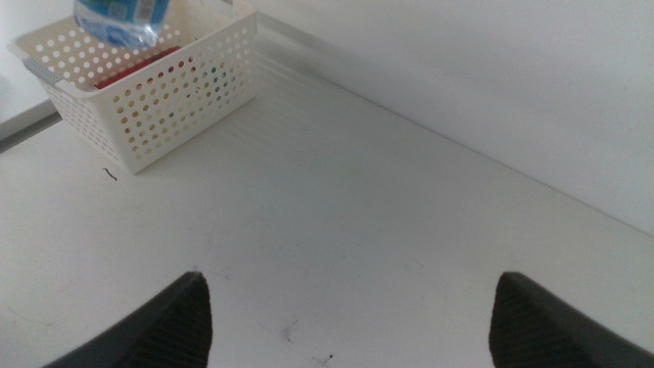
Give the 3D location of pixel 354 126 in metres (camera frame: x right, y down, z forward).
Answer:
(0.042, -0.090, 0.714)

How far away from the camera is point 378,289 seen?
0.524 meters

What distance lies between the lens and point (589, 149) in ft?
1.797

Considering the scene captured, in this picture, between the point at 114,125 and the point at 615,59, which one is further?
the point at 114,125

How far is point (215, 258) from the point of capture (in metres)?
0.546

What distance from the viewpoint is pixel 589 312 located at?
0.509 m

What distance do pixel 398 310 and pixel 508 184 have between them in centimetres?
25.6

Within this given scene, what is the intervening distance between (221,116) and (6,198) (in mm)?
300

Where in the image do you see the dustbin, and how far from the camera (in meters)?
(153, 112), 0.586 meters

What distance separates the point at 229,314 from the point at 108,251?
6.75 inches

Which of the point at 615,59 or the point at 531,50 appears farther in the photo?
the point at 531,50

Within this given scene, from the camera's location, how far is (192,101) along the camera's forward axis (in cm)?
63.1

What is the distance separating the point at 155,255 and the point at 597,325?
1.731ft

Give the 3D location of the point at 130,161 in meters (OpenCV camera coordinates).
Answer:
(-0.255, -0.030, 0.603)

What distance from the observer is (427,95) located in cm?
66.1

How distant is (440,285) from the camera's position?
20.85 inches

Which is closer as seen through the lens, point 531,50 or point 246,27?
point 531,50

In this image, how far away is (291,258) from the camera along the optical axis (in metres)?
0.549
